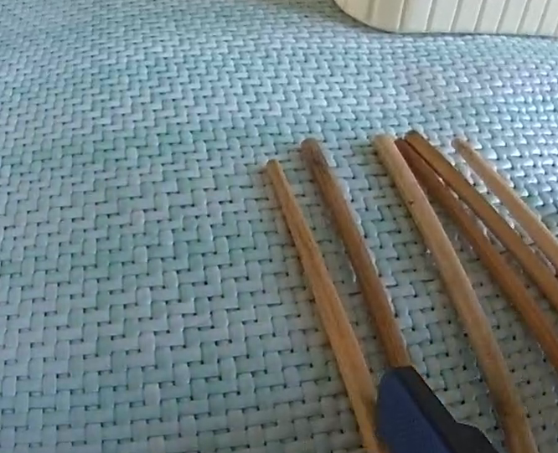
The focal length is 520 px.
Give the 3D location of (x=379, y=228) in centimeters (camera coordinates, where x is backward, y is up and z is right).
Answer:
(-16.0, 0.0, 3.1)

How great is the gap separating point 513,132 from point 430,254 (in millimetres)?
78

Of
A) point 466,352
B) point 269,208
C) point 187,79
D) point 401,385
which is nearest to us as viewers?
point 401,385

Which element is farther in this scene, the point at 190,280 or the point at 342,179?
the point at 342,179

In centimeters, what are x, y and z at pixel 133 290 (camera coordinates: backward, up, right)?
(-14.0, -1.8, -4.0)

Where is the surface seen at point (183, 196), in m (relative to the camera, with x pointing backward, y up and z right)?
(-0.161, 0.010, -0.030)

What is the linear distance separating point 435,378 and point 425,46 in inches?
6.28

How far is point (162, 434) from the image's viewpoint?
0.116m

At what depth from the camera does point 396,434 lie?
0.348 feet

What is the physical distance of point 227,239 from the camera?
15.3 cm

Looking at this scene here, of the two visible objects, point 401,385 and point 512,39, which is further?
point 512,39

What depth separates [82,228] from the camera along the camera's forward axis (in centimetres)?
15.1

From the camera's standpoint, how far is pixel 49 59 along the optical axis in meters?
0.203

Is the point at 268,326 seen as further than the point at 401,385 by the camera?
Yes

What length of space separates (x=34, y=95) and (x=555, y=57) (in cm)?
25.0

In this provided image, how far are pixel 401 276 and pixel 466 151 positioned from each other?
0.200 ft

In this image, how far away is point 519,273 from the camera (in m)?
0.153

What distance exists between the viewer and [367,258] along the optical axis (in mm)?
150

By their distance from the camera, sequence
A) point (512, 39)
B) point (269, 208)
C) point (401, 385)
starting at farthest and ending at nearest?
point (512, 39) > point (269, 208) > point (401, 385)

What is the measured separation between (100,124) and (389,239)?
0.109m

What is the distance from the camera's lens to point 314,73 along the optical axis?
206 mm

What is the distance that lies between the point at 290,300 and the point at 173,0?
172mm

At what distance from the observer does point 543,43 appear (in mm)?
247
